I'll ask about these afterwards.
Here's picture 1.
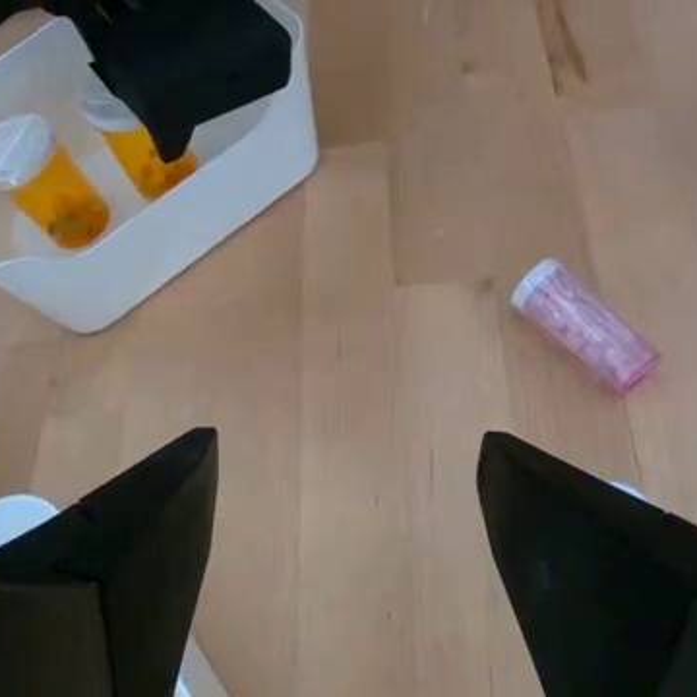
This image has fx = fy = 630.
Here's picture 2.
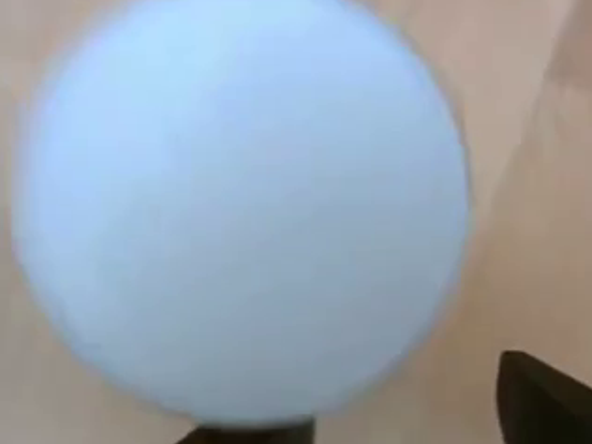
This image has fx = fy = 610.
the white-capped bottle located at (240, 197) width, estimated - 41 mm
